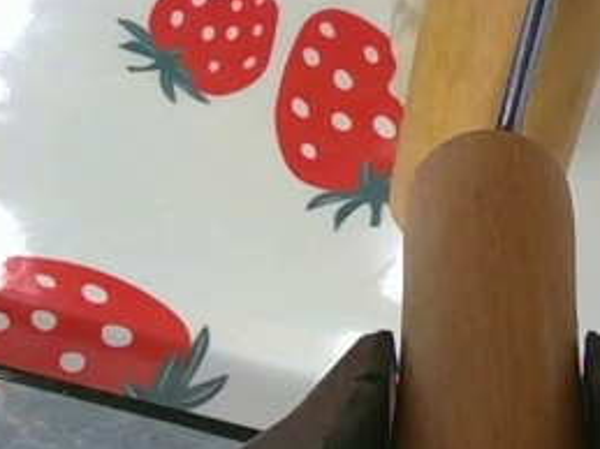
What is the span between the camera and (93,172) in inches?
11.98

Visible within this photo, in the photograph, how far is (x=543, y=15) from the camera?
0.18 m

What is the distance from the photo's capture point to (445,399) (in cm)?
12.2

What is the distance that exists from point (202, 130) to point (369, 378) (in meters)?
0.18

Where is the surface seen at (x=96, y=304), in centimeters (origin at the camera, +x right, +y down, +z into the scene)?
(-6.1, 2.5, 32.9)

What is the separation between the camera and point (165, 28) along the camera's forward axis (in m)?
0.28

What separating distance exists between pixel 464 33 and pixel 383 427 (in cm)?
10.6

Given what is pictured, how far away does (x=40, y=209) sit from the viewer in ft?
1.03

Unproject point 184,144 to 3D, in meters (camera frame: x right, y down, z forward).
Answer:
(-0.031, -0.023, 0.296)

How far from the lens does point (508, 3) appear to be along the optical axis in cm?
19.0

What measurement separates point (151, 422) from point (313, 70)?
0.471ft

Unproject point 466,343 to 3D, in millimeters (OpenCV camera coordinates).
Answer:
(22, 15, 128)

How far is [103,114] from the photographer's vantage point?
295 millimetres

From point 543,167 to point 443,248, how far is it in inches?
1.06

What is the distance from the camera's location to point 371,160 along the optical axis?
288 millimetres

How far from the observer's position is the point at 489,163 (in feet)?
0.52
